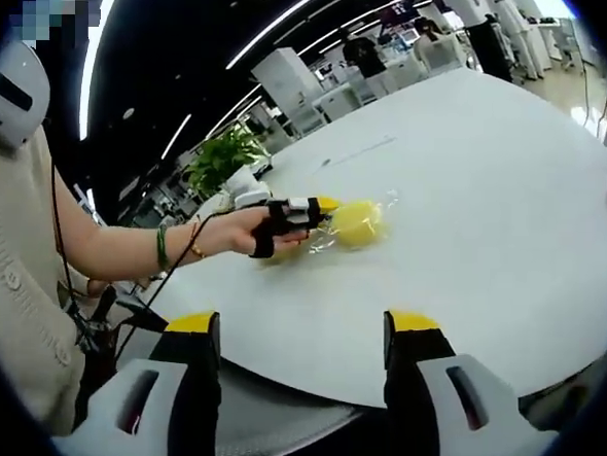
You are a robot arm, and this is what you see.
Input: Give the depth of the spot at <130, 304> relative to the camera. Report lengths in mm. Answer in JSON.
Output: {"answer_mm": 958}
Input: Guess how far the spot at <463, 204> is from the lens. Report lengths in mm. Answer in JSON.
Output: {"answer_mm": 242}
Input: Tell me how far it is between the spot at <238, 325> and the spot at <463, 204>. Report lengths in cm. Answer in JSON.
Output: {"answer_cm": 41.9}
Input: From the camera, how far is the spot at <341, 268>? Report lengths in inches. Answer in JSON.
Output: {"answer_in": 12.5}
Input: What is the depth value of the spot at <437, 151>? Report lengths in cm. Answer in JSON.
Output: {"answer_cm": 35.6}
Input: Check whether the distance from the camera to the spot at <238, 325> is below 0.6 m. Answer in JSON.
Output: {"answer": true}
